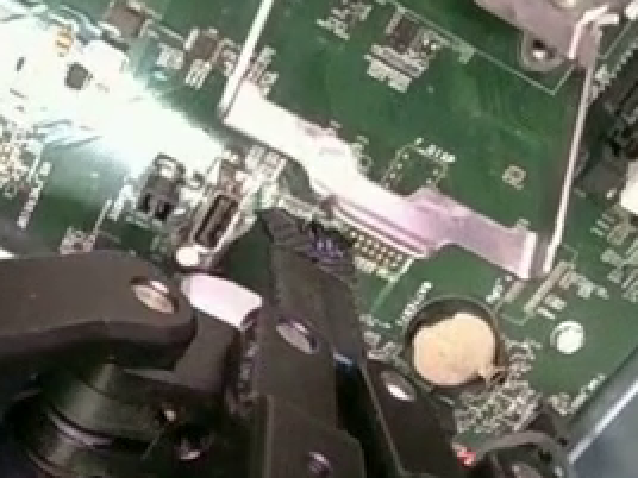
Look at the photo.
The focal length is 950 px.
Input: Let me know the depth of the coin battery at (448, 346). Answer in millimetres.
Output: 222 millimetres
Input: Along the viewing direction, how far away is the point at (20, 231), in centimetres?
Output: 20.1 centimetres
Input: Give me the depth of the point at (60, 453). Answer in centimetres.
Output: 10.3 centimetres
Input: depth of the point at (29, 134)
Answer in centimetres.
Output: 20.2 centimetres
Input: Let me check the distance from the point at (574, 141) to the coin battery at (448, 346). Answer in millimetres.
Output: 53 millimetres
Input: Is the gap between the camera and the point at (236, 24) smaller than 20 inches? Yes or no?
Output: yes
